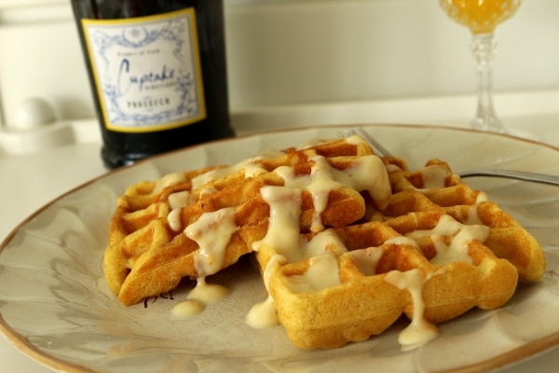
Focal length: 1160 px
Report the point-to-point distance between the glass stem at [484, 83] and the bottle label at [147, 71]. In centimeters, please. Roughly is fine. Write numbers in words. Twenty-five centimetres
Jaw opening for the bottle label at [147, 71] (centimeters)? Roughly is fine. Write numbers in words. Eight centimetres
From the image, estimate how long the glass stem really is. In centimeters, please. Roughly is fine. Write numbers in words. Seven centimetres
